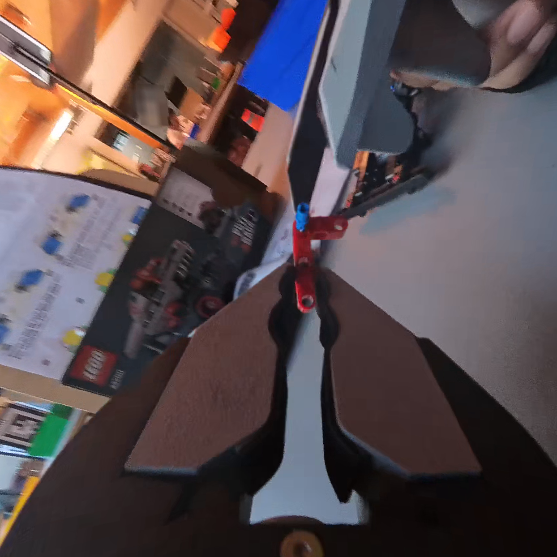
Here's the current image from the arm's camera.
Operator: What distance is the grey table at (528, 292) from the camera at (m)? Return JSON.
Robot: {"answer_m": 0.141}
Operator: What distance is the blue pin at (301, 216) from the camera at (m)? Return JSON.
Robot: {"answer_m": 0.149}
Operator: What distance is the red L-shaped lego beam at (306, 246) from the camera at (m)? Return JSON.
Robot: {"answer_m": 0.152}
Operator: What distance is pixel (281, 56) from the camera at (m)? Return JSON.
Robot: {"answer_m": 0.587}
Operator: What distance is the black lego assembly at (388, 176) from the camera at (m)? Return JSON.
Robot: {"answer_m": 0.241}
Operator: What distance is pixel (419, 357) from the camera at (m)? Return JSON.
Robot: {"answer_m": 0.085}
